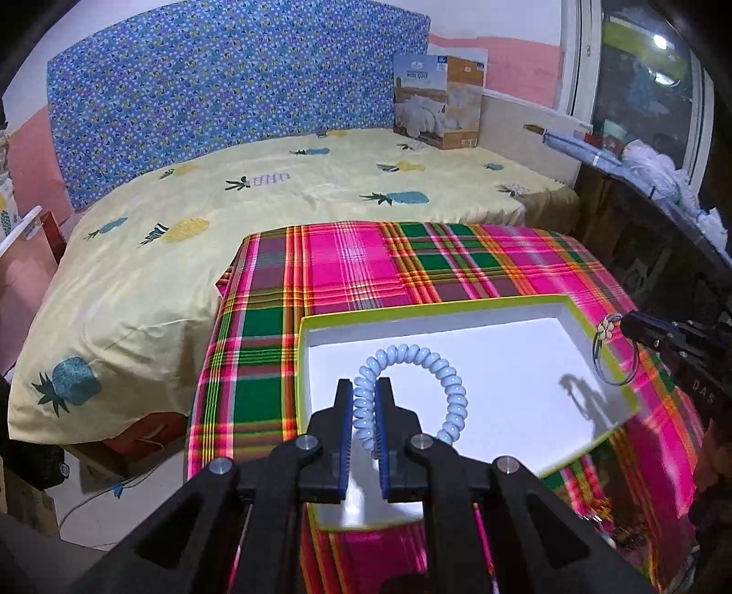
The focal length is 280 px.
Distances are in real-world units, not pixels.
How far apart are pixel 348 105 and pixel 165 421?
153.6 centimetres

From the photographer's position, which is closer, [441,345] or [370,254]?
[441,345]

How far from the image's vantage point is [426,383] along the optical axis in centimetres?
20.9

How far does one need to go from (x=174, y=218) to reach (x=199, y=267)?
0.288m

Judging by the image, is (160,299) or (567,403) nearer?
(567,403)

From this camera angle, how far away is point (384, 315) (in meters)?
0.225

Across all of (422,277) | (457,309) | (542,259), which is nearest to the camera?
(457,309)

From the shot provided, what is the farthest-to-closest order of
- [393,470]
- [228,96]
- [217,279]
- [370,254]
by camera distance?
[228,96]
[217,279]
[370,254]
[393,470]

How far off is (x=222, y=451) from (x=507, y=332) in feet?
0.869

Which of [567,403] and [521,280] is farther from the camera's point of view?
[521,280]

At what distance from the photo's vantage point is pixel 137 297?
356mm

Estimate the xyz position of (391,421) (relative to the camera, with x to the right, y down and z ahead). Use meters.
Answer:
(0.010, 0.035, 0.087)

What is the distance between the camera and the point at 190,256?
44.4cm

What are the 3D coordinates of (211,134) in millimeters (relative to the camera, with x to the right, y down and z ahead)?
(-658, -784, 910)

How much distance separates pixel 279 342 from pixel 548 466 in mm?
243

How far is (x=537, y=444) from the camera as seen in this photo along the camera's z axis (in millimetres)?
169

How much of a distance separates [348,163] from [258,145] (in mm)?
482

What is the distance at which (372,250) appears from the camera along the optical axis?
337mm

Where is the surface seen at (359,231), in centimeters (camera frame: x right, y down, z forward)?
(-0.3, -11.0, 36.7)

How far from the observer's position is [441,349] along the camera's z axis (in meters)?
0.232

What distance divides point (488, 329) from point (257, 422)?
218 millimetres

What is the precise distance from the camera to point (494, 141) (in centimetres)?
118.1

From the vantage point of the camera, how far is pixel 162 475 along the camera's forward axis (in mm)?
510
